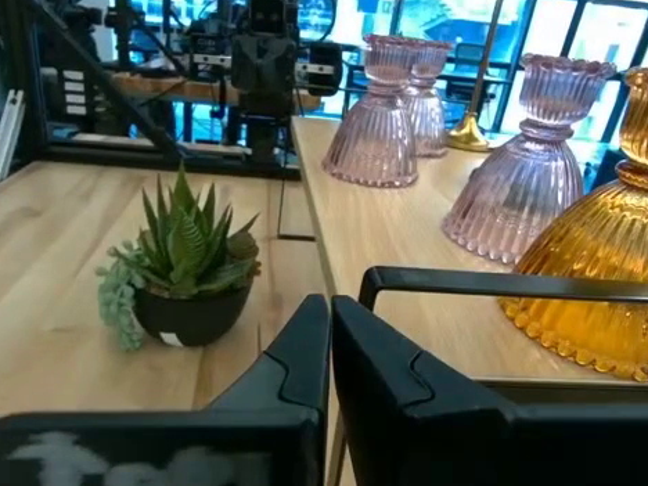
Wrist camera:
Prompt: How far away from the viewer does point (482, 284) sit?
Response: 0.129 m

Prompt: Straight-line distance, point (528, 287) to point (400, 136)?
Response: 0.195 m

Prompt: Has point (115, 78) got more than 0.4 m of space between it and the camera?
Response: yes

Prompt: Compared to point (9, 436), how much farther from the lens is point (123, 319)?
Response: 0.281 m

Prompt: What's the z-distance of point (528, 287) from the camera?
Response: 0.130 m

Prompt: Can you tell how far point (583, 263) is from the camera?
Response: 0.163 m

